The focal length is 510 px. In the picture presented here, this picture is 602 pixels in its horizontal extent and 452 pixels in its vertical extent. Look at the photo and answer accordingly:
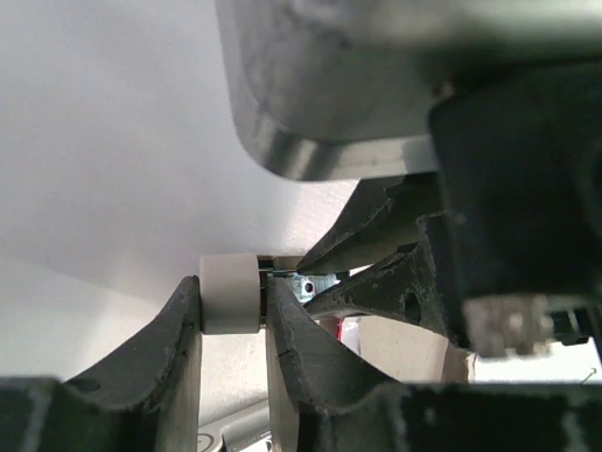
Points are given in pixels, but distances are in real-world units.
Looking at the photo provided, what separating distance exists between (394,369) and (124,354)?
0.173m

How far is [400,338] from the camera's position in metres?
0.240

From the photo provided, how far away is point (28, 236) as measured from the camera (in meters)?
0.168

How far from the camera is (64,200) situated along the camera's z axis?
176 mm

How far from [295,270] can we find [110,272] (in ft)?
0.233

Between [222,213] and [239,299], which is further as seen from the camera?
[222,213]

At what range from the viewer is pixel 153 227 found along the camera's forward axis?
0.625 feet

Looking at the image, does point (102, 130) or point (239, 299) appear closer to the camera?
point (239, 299)

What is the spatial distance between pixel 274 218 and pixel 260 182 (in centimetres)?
1.7

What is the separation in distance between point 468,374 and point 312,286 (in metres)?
0.105

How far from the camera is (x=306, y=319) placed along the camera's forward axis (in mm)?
107

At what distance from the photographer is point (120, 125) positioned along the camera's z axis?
0.618 feet

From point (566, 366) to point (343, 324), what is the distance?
148 mm

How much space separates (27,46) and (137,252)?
0.283ft

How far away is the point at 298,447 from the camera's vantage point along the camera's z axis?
3.30 inches

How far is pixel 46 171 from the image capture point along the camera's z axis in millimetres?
173

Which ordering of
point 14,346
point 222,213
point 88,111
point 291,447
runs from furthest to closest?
point 222,213
point 88,111
point 14,346
point 291,447

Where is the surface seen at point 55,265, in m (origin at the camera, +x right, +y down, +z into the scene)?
(-0.088, 0.014, 0.172)

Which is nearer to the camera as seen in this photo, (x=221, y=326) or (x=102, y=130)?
(x=221, y=326)

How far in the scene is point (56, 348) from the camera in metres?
0.169

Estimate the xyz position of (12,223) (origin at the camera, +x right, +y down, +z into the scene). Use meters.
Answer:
(-0.102, -0.001, 0.166)

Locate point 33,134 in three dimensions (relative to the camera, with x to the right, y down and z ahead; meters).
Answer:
(-0.097, -0.033, 0.173)

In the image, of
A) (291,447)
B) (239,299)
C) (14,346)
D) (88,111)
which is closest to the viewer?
(291,447)
